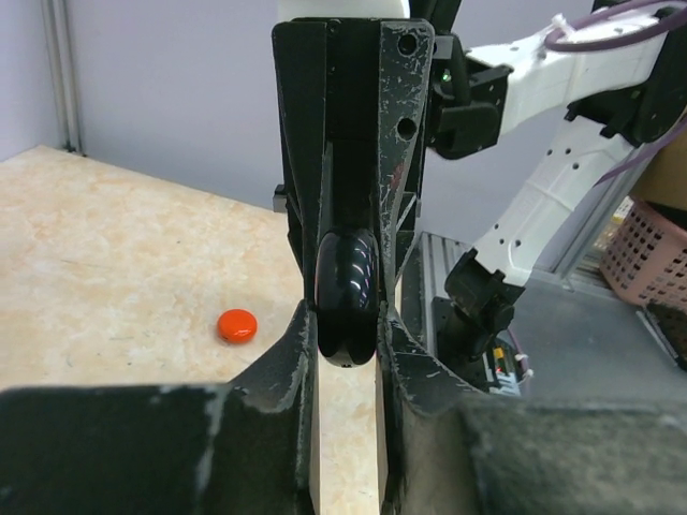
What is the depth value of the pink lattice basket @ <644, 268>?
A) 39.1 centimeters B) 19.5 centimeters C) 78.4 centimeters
C
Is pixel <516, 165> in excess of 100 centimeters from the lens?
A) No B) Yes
A
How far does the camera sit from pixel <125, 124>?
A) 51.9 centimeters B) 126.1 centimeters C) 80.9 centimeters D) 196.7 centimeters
C
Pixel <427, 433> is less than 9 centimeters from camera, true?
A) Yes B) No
A
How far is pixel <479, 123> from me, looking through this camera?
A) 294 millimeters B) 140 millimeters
A
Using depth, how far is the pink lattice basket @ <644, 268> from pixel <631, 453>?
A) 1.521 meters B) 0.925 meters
B
